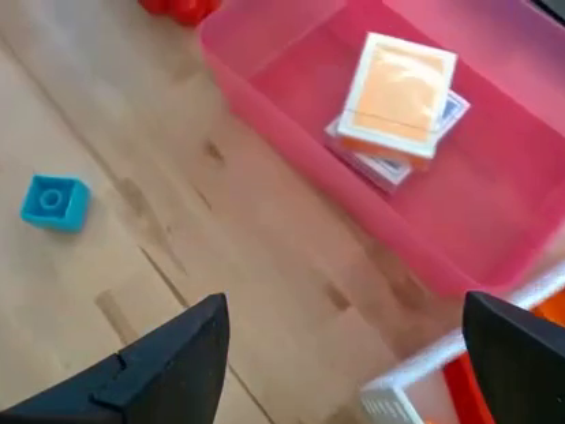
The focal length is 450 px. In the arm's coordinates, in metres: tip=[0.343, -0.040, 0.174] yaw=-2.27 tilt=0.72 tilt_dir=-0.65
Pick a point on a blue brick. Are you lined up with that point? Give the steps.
Blue brick: pixel (58, 197)
Spot straight below the gripper: (342, 376)
Error right in the picture ≈ -0.191 m
Error up in the picture ≈ 0.114 m
Picture right, in the arm's axes = (cos(yaw), sin(yaw)) = (cos(-2.27), sin(-2.27)) = (-0.644, -0.765)
Picture up, in the arm's axes = (-sin(yaw), cos(yaw)) = (0.765, -0.644)
Move = error right · picture right + error up · picture up = -0.191 · (-0.644, -0.765) + 0.114 · (0.765, -0.644) = (0.210, 0.073) m
Goal = tip + move = (0.343, -0.040) + (0.210, 0.073) = (0.553, 0.033) m
Distance to move = √(0.210² + 0.073²) = 0.222 m
Lined up (within 0.02 m)? 0.222 ≥ 0.02, so no
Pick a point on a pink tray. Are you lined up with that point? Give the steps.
Pink tray: pixel (564, 107)
Spot straight below the gripper: (342, 376)
Error right in the picture ≈ 0.172 m
Error up in the picture ≈ 0.195 m
Picture right, in the arm's axes = (cos(yaw), sin(yaw)) = (cos(-2.27), sin(-2.27)) = (-0.644, -0.765)
Picture up, in the arm's axes = (-sin(yaw), cos(yaw)) = (0.765, -0.644)
Move = error right · picture right + error up · picture up = 0.172 · (-0.644, -0.765) + 0.195 · (0.765, -0.644) = (0.038, -0.257) m
Goal = tip + move = (0.343, -0.040) + (0.038, -0.257) = (0.381, -0.297) m
Distance to move = √(0.038² + (-0.257)²) = 0.260 m
Lined up (within 0.02 m)? 0.260 ≥ 0.02, so no
